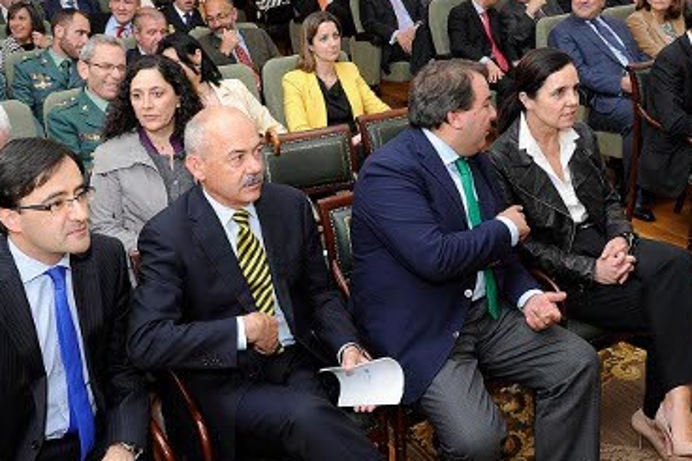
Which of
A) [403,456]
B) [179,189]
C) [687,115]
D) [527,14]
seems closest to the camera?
[403,456]

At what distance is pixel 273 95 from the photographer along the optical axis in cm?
455

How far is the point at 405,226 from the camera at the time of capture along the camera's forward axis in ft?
8.20

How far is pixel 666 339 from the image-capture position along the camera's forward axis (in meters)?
2.82

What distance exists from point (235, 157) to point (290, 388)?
655 millimetres

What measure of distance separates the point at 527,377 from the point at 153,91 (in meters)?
1.67

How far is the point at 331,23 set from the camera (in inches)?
175

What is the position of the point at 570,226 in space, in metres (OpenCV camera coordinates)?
(0.80, -0.01, 2.99)

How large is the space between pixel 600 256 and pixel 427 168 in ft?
2.48

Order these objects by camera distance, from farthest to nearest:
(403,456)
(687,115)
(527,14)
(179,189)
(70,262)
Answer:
(527,14), (687,115), (179,189), (403,456), (70,262)

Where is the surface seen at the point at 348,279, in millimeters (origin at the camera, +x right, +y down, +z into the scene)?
(10, 169, 2933)

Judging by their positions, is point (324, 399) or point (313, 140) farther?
point (313, 140)

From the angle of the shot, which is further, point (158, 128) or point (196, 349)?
point (158, 128)

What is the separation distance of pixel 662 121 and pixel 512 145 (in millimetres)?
1782

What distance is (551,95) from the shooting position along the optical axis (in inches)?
112

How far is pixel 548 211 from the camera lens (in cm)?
295

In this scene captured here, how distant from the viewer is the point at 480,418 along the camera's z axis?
96.5 inches

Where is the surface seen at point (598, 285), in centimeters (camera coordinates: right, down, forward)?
(89, 19, 294)

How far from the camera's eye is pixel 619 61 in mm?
5218

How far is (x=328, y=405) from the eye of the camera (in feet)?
7.41

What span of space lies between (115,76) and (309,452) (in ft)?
7.38

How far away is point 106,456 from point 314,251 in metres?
0.85

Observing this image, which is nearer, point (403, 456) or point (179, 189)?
point (403, 456)
